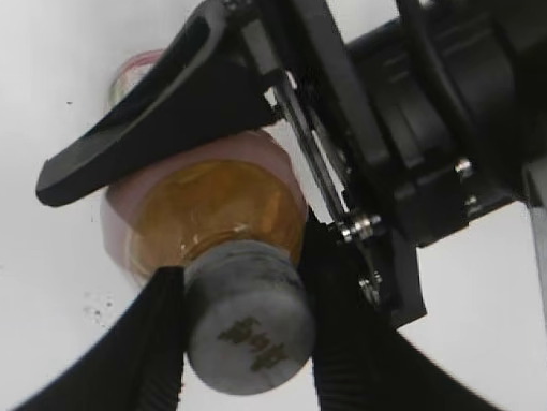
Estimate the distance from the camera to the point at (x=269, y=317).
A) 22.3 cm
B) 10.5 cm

B

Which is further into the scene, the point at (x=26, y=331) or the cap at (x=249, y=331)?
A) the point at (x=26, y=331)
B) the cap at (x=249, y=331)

A

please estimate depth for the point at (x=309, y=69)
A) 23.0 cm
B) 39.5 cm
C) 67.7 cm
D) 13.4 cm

D

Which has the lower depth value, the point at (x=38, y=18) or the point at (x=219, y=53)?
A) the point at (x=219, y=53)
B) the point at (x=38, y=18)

A

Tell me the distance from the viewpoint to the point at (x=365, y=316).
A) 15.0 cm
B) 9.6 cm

B

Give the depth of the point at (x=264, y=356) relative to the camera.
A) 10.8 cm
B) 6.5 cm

A

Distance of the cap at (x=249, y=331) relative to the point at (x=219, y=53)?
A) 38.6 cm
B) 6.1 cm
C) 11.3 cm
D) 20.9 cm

B

